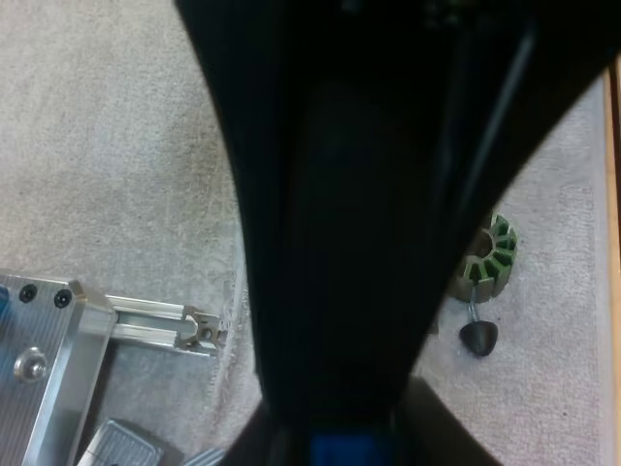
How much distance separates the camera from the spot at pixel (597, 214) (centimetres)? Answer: Around 33.2 centimetres.
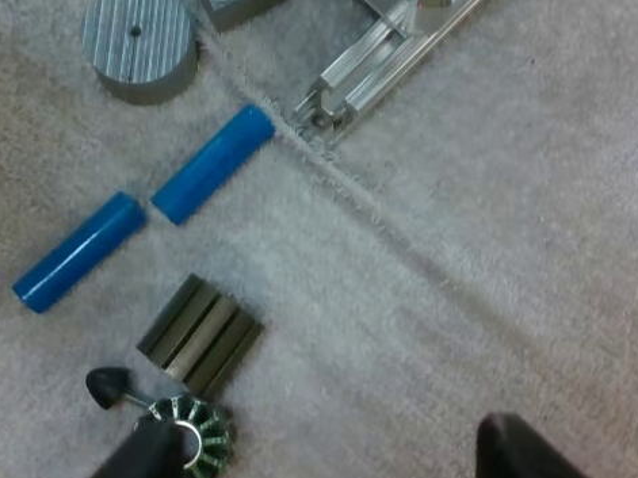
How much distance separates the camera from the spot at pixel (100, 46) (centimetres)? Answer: Around 36.2 centimetres.
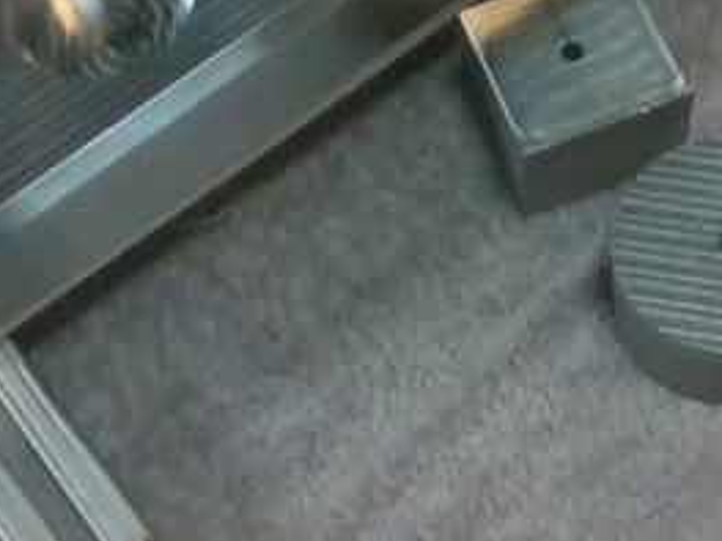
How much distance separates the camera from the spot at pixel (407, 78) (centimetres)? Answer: Around 39.7 centimetres.
